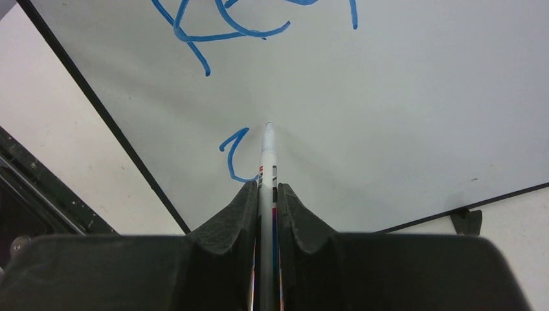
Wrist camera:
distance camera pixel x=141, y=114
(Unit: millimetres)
180 millimetres
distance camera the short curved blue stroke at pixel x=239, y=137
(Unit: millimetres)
200 millimetres
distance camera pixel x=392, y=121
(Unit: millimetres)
208 millimetres
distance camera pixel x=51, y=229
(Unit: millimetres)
350 millimetres
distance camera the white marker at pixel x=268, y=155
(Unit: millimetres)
153 millimetres
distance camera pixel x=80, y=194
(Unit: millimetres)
362 millimetres
